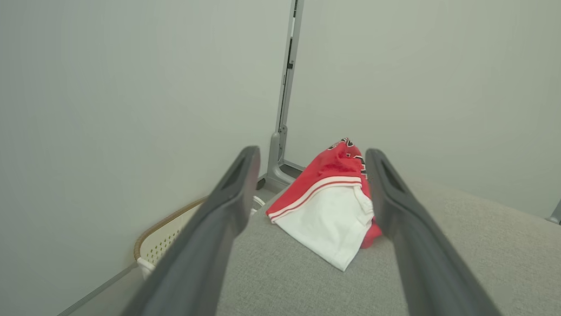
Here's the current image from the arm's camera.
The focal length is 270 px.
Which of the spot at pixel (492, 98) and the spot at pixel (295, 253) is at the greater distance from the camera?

The spot at pixel (492, 98)

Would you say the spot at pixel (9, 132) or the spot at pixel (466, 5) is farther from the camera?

The spot at pixel (466, 5)

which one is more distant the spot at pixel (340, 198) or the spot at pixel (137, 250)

The spot at pixel (137, 250)

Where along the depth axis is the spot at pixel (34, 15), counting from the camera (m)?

Approx. 0.334 m

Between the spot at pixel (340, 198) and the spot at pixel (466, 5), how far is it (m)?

Approx. 0.713 m

